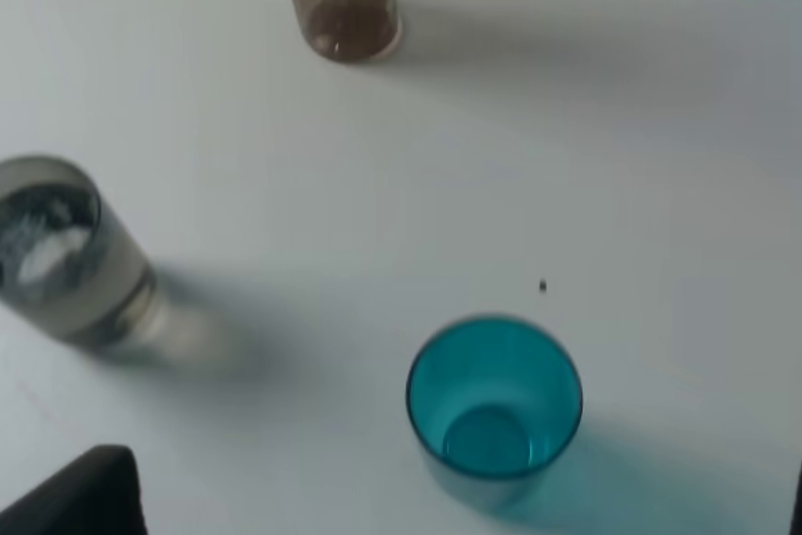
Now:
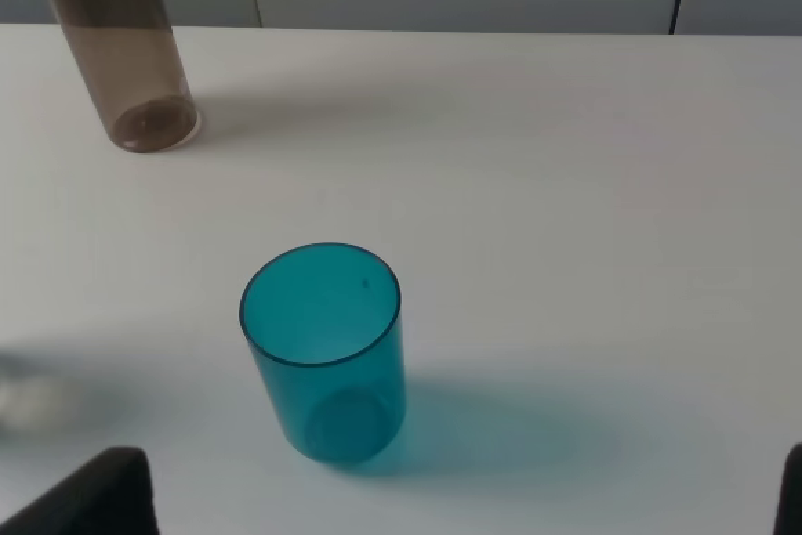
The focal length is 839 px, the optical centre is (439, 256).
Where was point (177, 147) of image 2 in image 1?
[371, 61]
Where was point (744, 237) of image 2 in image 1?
out of view
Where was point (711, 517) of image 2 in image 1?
out of view
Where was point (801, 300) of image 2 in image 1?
out of view
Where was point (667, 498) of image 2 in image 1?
out of view
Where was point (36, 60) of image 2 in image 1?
out of view
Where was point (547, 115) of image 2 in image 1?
[793, 129]
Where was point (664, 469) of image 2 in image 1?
out of view
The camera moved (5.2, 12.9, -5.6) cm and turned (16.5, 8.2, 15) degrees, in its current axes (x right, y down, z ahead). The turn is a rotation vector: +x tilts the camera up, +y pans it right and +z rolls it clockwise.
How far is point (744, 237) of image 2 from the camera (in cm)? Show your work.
Match in image 1: out of view, so can't triangulate
Depth ~ 50.0 cm
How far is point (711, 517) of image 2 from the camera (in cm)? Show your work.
Match in image 1: out of view, so can't triangulate
Depth ~ 37.9 cm
